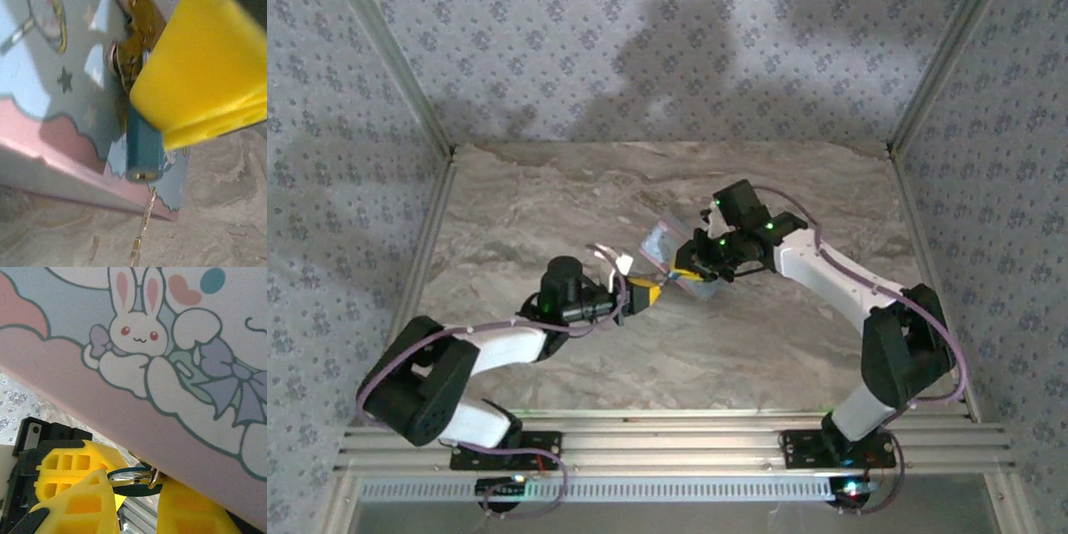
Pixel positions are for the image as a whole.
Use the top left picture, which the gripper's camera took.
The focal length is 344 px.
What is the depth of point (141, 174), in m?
0.10
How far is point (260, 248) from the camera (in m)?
0.39
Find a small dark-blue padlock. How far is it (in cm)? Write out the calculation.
Position in the image: (143, 150)
Endpoints: (127, 143), (163, 143)
Size in pixels = 163 - 127 = 36 px
True size ≈ 1.0 cm
Depth = focal length · true size / size in pixels = 344 · 1.0 / 36 = 9.6 cm
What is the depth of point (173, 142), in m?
0.10
